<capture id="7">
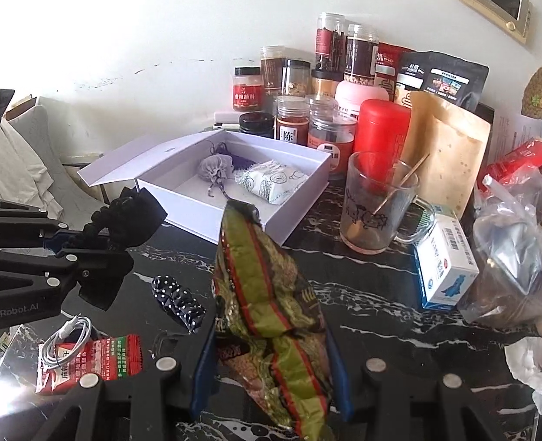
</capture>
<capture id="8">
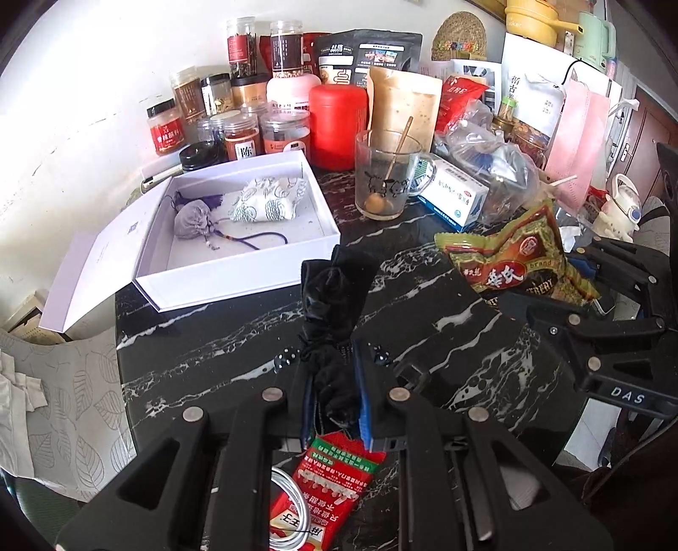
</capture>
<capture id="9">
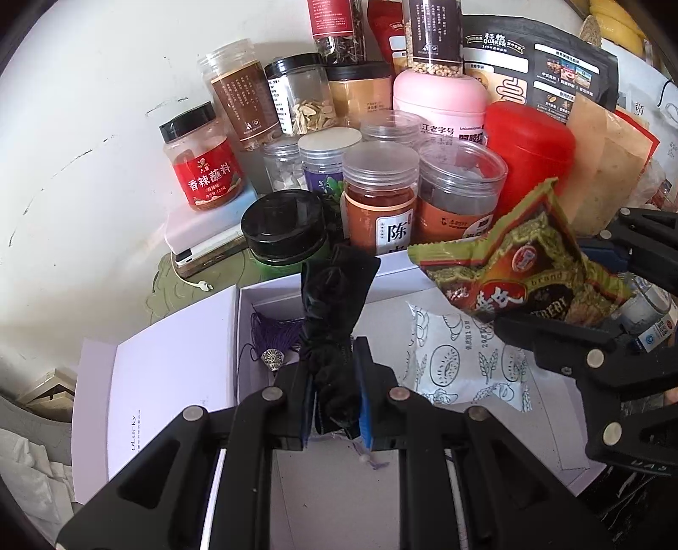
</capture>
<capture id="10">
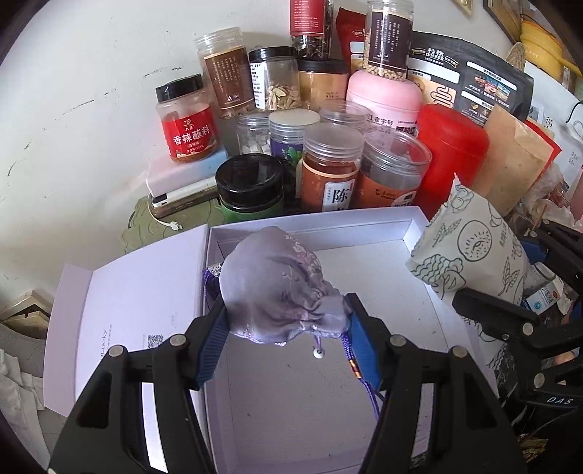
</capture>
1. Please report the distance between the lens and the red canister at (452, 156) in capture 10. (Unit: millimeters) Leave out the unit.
194
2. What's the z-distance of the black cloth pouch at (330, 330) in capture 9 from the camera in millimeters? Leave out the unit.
102
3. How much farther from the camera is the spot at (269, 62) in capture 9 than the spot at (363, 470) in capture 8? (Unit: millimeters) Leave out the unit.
58
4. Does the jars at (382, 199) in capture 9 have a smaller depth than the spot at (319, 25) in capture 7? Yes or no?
Yes.
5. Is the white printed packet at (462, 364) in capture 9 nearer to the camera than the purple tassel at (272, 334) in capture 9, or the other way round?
white printed packet
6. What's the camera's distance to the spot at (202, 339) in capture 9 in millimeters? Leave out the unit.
172
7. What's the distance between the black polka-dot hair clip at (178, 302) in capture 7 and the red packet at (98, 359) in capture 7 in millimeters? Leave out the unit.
105
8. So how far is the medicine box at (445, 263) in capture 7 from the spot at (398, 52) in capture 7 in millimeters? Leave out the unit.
482
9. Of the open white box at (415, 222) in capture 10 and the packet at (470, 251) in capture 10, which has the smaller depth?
packet
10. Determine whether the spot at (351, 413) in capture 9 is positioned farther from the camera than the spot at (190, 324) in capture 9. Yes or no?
No.
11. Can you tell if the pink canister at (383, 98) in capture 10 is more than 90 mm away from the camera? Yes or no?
Yes.
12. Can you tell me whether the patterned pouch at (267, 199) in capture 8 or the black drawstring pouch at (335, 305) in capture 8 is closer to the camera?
black drawstring pouch
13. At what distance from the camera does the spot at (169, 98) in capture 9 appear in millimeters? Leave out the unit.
194
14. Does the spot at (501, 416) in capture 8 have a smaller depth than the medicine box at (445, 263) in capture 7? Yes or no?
Yes.
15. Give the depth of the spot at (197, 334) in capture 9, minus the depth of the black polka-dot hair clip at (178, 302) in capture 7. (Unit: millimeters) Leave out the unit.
-65
